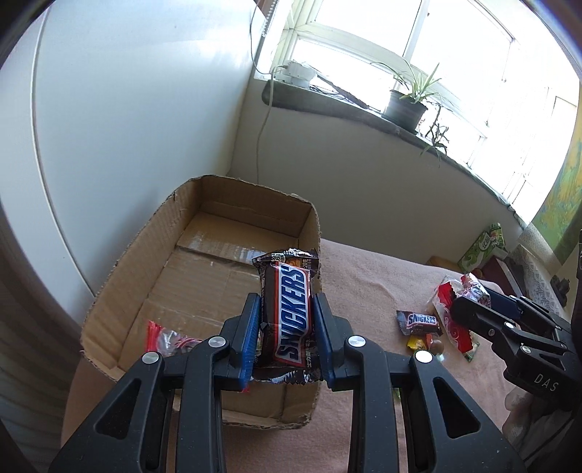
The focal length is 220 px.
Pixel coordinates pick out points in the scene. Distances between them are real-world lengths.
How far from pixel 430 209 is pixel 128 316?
922 millimetres

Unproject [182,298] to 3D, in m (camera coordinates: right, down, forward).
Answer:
(-0.105, 0.057, 0.200)

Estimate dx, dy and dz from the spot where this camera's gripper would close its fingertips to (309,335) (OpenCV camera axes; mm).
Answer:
(11, 11, -29)

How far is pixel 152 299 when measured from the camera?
0.618 feet

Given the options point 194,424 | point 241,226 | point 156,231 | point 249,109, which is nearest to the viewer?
point 194,424

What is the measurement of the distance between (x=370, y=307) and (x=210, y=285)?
0.195 metres

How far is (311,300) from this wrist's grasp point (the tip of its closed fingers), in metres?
0.022

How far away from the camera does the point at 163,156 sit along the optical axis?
0.246 m

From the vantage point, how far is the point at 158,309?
0.181 m

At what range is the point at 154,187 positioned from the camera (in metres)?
0.247

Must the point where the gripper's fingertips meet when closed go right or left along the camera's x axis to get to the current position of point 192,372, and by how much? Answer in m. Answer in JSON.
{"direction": "left", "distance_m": 0.031}

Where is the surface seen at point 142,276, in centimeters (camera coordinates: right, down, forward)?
(-13.7, 3.3, 17.9)

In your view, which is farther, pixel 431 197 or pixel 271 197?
pixel 431 197

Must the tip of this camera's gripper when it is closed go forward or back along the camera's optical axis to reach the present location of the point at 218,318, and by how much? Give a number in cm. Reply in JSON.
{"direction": "forward", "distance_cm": 6.8}

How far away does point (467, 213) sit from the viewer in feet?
2.379

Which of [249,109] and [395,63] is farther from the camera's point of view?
[395,63]

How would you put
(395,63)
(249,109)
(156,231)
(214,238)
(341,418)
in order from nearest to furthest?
(341,418) < (156,231) < (214,238) < (249,109) < (395,63)

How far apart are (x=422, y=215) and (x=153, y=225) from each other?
2.843ft

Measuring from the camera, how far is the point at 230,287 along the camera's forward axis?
8.98 inches

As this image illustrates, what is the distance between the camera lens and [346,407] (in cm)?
16.2

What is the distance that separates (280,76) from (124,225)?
644 mm

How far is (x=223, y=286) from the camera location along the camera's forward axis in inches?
8.90

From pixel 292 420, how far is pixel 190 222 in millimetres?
253

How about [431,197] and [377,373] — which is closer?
[377,373]

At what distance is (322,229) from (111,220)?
0.702 m

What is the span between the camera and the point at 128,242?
0.210 m

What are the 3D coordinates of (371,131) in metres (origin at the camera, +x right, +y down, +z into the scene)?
(0.255, -0.331, 0.579)
